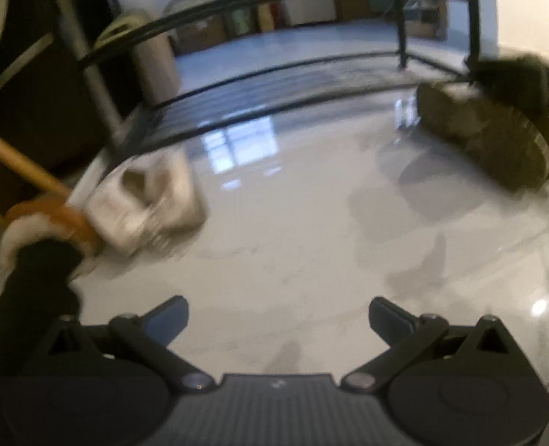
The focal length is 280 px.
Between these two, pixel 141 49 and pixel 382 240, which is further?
pixel 141 49

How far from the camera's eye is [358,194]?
0.33 meters

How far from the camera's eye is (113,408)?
0.04 metres

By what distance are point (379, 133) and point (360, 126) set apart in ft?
0.13

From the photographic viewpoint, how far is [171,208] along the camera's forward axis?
0.29 metres

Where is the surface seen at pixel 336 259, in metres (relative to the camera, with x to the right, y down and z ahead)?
(0.061, 0.036, 0.267)

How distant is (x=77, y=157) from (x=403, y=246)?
28.87 inches

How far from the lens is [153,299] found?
0.28 metres

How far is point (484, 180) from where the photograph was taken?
0.30 metres

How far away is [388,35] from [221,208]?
1.58 metres

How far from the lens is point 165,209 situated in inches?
11.31

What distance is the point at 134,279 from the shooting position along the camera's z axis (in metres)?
0.30

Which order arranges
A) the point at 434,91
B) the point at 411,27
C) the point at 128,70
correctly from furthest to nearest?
the point at 411,27 > the point at 128,70 > the point at 434,91

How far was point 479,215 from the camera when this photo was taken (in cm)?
26.1

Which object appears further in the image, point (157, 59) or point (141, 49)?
point (157, 59)

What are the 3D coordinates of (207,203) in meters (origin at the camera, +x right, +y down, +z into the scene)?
(-0.092, -0.028, 0.377)

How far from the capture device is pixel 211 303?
0.26 m

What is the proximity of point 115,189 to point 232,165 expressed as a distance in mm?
186

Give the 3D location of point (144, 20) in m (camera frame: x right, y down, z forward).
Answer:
(-0.222, -0.350, 0.345)

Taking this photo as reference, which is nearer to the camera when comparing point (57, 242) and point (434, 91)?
point (57, 242)

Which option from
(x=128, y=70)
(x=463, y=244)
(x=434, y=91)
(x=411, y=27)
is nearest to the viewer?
(x=463, y=244)

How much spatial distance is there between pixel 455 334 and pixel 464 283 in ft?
0.58

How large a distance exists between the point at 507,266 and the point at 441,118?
0.848 feet
